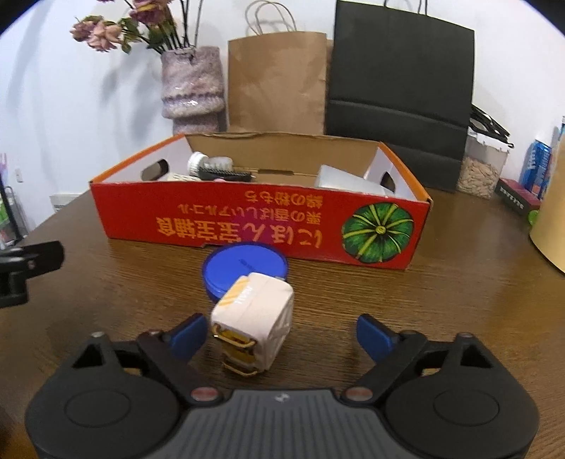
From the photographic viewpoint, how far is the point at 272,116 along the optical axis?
448 mm

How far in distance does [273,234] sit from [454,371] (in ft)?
0.584

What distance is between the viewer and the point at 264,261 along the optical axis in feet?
0.675

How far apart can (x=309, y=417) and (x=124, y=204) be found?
251 mm

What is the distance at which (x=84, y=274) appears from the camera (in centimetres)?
20.6

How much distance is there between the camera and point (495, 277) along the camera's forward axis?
8.49 inches

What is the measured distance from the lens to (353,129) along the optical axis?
398mm

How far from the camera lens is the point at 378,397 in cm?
5.5

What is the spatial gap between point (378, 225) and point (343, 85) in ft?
0.999

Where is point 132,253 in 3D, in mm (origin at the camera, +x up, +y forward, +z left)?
(2, 234, 153)

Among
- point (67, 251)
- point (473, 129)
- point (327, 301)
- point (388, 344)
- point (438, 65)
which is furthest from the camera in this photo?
point (473, 129)

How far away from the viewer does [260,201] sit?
20.0 centimetres

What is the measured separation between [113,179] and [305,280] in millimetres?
241

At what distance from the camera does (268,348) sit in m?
0.129

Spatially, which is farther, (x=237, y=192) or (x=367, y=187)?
(x=367, y=187)

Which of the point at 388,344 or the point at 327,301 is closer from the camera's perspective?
the point at 388,344

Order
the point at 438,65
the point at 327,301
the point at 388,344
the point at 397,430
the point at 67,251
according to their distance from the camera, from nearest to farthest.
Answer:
the point at 397,430, the point at 388,344, the point at 327,301, the point at 67,251, the point at 438,65

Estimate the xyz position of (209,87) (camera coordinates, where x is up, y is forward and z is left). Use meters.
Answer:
(0.324, 0.417, 0.143)

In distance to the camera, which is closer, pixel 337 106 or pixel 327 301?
pixel 327 301

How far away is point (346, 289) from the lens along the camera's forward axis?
0.204 metres

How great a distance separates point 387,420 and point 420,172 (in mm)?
457

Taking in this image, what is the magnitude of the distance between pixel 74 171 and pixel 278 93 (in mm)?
837

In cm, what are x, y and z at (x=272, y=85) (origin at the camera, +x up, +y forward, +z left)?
(31.9, 41.8, 2.1)
